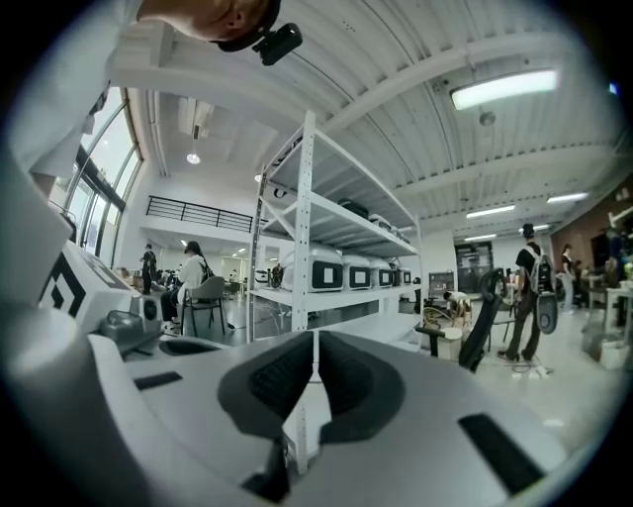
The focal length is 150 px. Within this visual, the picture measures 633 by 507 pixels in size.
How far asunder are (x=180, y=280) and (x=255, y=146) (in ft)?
14.950

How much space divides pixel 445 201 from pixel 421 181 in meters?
1.245

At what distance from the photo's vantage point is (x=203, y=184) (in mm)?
4726

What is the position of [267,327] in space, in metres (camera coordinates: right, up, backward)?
(-0.921, -1.326, -2.483)

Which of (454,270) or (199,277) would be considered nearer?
(199,277)

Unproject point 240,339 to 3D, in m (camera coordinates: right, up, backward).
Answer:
(-1.028, -1.127, -1.700)

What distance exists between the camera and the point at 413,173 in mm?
2233

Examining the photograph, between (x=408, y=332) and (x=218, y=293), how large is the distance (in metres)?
2.178

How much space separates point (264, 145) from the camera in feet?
12.869

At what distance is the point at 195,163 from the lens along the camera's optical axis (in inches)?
176.16

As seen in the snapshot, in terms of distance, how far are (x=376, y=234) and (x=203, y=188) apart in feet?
21.832

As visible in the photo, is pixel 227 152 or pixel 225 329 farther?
pixel 227 152

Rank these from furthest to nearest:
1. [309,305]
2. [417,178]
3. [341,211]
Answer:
[417,178] > [341,211] > [309,305]

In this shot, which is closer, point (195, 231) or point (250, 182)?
point (195, 231)

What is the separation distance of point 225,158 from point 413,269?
26.115 feet

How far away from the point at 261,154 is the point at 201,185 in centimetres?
278.3

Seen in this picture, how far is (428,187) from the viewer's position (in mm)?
2277

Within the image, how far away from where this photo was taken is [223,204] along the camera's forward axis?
5.150m

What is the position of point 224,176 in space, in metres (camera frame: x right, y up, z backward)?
(-3.842, 3.170, -5.101)

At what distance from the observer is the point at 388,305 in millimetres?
2111

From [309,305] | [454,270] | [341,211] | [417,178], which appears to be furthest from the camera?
[454,270]

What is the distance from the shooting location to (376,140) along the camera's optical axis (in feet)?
5.530

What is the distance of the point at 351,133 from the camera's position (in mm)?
1621
